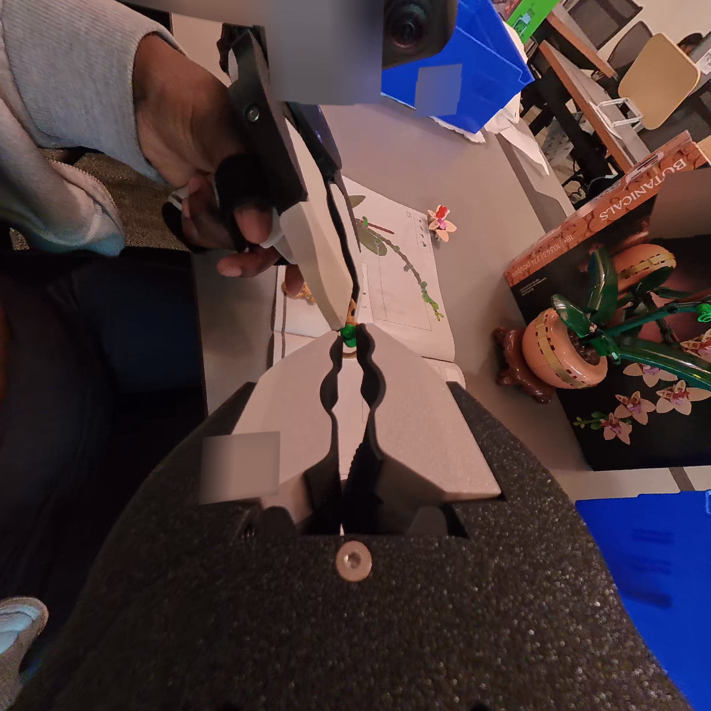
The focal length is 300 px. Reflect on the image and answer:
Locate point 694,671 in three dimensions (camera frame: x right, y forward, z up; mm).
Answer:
(165, 145, -154)

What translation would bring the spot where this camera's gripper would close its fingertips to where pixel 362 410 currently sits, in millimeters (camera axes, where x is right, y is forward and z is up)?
(7, 85, -53)

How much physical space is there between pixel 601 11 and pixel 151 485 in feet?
11.929

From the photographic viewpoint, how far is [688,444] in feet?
0.870

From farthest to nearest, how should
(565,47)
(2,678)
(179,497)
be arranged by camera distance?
(565,47), (2,678), (179,497)

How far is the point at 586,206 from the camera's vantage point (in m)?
0.349

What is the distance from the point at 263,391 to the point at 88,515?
24.2cm

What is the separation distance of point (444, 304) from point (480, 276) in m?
0.096

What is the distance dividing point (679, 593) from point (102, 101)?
41.6 centimetres

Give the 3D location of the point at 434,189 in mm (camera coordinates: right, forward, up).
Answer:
(109, 408, 227)

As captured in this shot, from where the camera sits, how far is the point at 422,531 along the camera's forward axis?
0.185ft

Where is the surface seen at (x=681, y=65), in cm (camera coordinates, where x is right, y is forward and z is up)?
(141.6, 129.6, 125.8)

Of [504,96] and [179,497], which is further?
[504,96]

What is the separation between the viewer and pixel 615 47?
3181mm

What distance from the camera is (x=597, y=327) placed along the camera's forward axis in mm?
281

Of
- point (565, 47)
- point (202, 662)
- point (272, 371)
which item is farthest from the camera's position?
point (565, 47)

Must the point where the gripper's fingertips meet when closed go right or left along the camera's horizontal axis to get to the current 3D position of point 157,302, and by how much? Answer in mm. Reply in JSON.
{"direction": "left", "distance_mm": 207}

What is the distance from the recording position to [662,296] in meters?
0.275

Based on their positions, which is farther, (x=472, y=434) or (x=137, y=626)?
(x=472, y=434)

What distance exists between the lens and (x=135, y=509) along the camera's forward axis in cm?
6.0

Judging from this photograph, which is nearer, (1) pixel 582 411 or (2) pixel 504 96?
(1) pixel 582 411

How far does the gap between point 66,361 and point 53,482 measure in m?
0.090

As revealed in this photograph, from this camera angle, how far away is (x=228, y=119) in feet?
0.455

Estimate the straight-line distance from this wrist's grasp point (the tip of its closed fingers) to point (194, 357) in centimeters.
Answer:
24.7

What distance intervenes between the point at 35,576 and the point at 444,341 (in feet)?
1.171

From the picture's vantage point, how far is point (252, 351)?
20.7 centimetres

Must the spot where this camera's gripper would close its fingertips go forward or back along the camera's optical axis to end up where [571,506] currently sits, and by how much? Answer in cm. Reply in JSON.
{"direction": "back", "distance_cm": 8.2}
